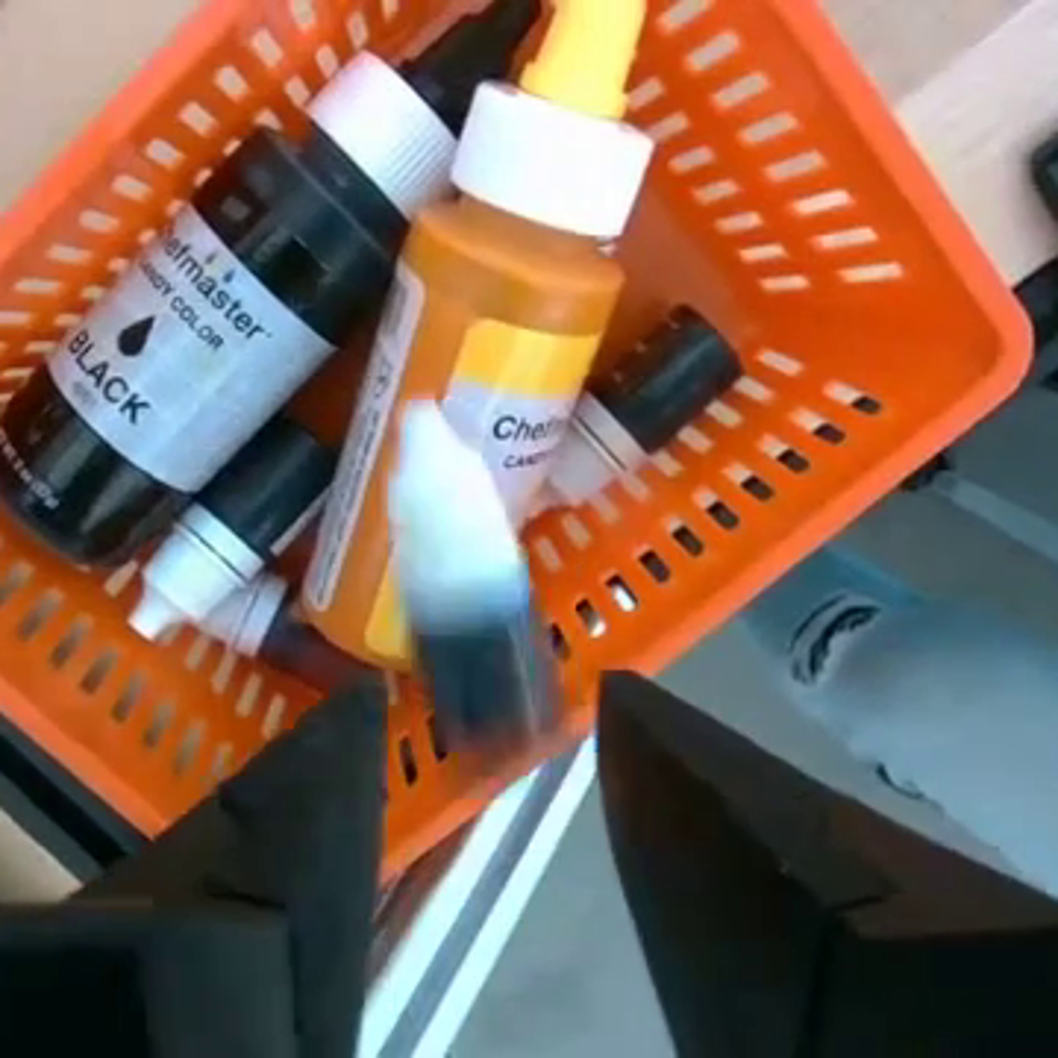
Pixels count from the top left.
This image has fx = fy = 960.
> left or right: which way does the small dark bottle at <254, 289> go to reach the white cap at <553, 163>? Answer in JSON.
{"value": "right"}
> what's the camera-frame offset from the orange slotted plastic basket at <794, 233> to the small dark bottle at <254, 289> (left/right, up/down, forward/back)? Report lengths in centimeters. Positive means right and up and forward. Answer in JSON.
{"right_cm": -9.4, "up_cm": -1.3, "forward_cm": -1.1}
